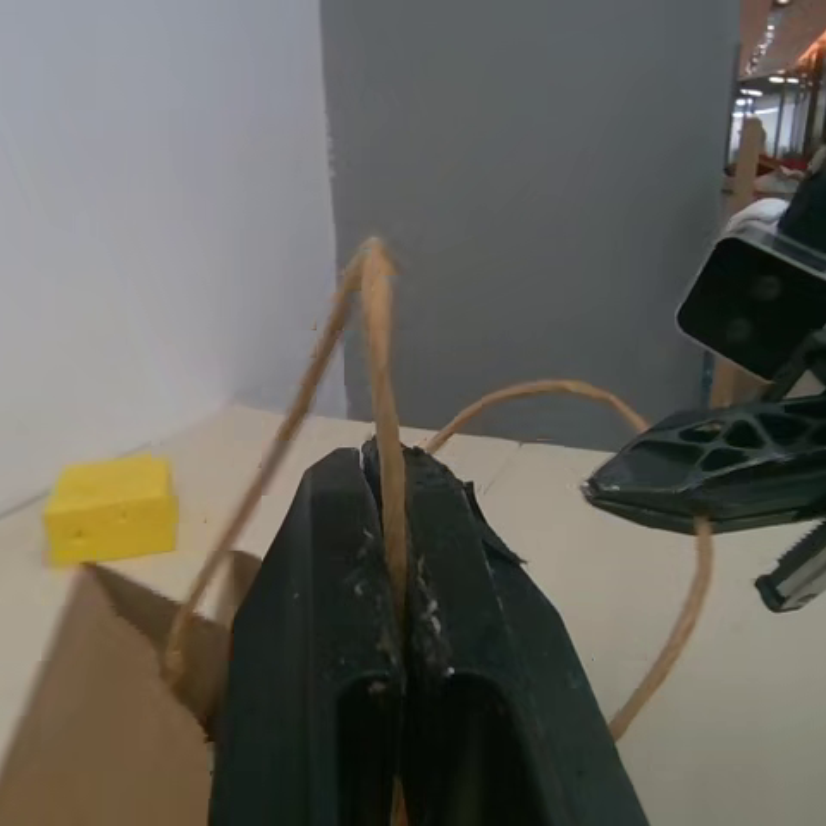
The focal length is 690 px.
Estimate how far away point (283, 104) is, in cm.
86.1
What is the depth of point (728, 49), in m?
0.84
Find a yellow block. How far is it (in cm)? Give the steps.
Position in the image: (112, 508)
Endpoints: (46, 519), (173, 500)
Apparent size = √((173 - 46)² + (519 - 500)²) = 128 px
Real size ≈ 9.8 cm
Depth = focal length · real size / apparent size = 690 · 9.8 / 128 = 52.8 cm
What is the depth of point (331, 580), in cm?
6.3
